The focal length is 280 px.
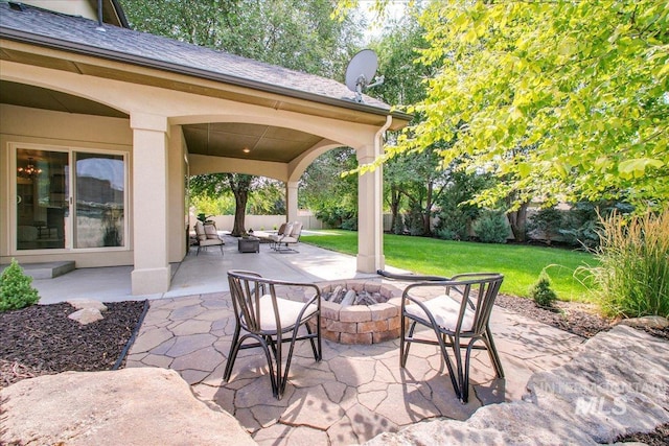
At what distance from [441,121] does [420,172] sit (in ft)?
37.4

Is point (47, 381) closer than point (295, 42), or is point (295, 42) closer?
point (47, 381)

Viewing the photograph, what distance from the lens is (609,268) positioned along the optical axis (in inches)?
138

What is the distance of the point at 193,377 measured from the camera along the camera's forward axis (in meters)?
2.13

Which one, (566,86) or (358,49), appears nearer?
(566,86)

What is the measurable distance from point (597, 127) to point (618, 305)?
2883 millimetres

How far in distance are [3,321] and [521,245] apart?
1416 cm

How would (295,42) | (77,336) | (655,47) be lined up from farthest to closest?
(295,42) > (77,336) > (655,47)

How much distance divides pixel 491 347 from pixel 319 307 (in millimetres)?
1358

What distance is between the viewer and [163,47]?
5160 mm

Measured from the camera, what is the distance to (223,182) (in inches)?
551

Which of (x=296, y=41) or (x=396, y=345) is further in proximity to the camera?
(x=296, y=41)

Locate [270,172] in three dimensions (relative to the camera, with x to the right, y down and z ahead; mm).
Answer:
(-2463, -1922, 10648)

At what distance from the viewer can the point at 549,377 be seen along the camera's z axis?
2.02m

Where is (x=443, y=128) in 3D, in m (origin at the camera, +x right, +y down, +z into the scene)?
(1.03, -0.88, 2.61)

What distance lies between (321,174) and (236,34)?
6.25 metres

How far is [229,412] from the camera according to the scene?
176 centimetres

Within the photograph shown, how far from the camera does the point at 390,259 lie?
7.35m

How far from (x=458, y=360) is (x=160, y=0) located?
47.9ft

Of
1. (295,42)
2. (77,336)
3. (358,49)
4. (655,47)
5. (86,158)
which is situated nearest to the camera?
(655,47)

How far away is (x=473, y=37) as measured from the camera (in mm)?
1956

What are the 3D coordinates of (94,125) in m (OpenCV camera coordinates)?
(-5.09, -2.06, 5.90)

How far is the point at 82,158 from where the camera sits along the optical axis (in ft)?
19.2
